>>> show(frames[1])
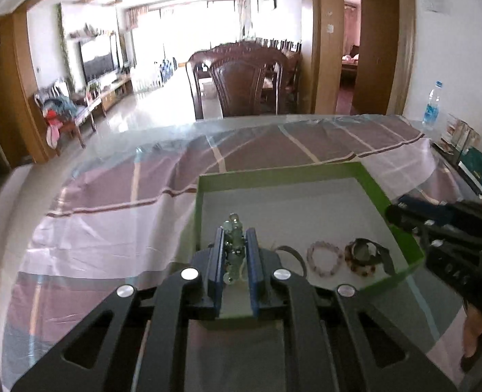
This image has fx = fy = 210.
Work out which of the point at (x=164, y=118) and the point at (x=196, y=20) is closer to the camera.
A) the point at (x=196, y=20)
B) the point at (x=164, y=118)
B) the point at (x=164, y=118)
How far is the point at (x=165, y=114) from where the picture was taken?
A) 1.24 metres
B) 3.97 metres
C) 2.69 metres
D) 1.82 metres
C) 2.69 metres
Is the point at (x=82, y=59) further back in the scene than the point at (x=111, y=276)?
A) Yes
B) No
A) Yes
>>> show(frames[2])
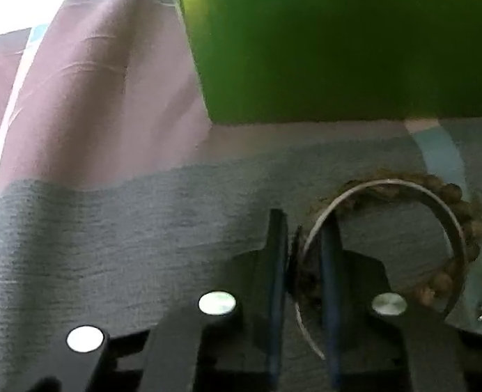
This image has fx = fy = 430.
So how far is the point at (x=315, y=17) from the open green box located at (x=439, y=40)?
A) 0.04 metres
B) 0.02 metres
A) 0.04 metres
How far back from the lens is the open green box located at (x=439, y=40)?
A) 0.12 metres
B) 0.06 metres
A) 0.12 metres
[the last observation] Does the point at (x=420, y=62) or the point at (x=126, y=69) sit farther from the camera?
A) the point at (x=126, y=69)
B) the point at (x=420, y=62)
A) the point at (x=126, y=69)
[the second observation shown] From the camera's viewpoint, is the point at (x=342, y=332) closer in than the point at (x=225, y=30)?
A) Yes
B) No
A) Yes
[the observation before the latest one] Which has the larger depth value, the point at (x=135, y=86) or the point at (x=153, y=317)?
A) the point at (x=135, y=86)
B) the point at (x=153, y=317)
A) the point at (x=135, y=86)
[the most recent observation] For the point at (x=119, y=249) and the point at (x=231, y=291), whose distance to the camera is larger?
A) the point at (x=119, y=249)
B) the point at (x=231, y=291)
A) the point at (x=119, y=249)
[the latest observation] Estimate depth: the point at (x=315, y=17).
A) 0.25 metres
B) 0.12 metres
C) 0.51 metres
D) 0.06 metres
B) 0.12 metres
